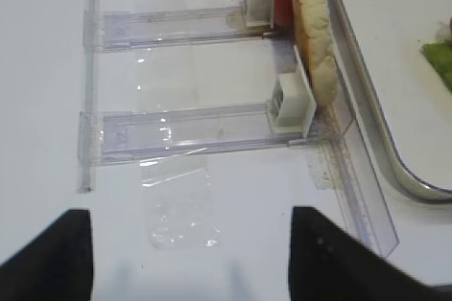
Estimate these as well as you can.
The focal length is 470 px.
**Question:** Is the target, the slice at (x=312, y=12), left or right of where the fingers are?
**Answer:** The slice at (x=312, y=12)? right.

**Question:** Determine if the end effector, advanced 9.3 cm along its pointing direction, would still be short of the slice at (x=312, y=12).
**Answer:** yes

